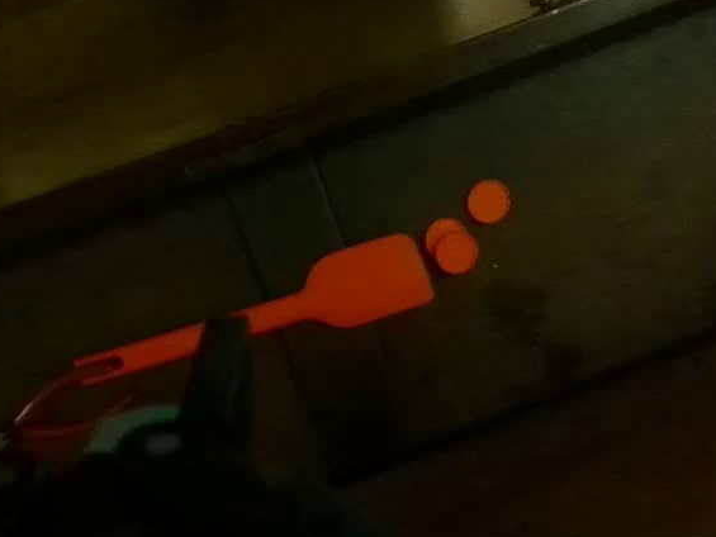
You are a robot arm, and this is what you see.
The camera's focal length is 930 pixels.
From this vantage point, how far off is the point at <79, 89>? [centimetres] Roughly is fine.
128 centimeters
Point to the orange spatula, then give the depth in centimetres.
<368, 281>, 67 centimeters
